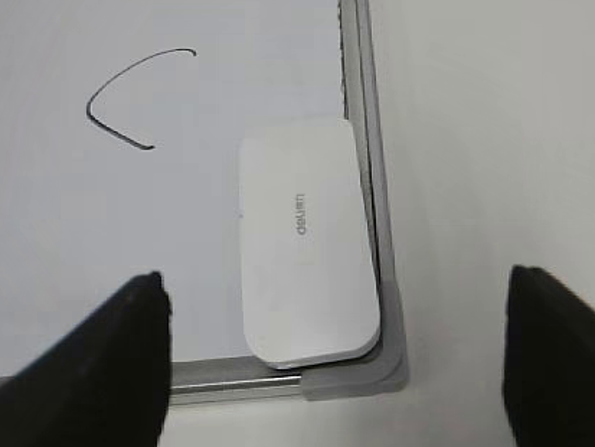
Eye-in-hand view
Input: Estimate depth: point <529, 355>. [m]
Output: Approximately 0.105 meters.
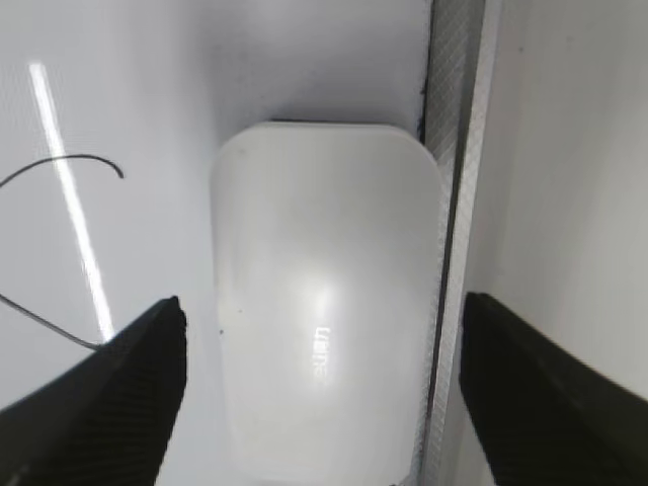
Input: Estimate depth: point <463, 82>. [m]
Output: Approximately 0.139 meters.
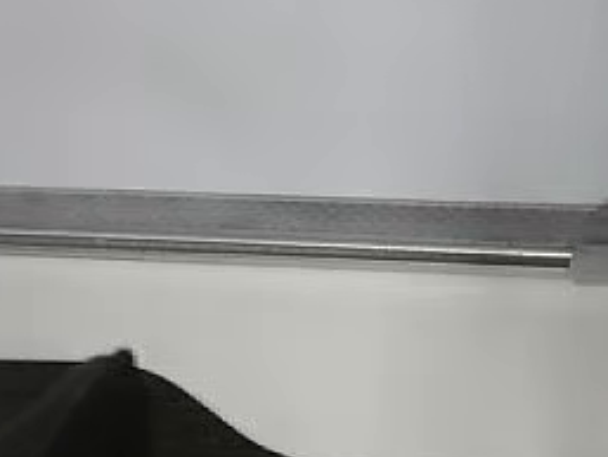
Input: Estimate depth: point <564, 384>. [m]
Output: Approximately 0.295 meters.
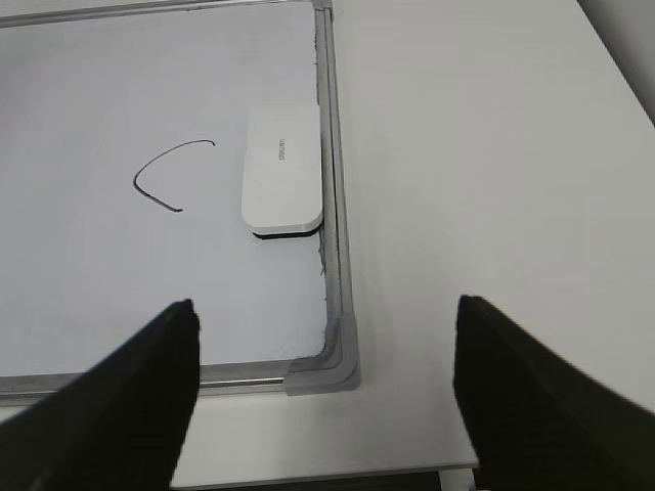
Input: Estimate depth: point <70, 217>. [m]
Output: Approximately 0.413 meters.
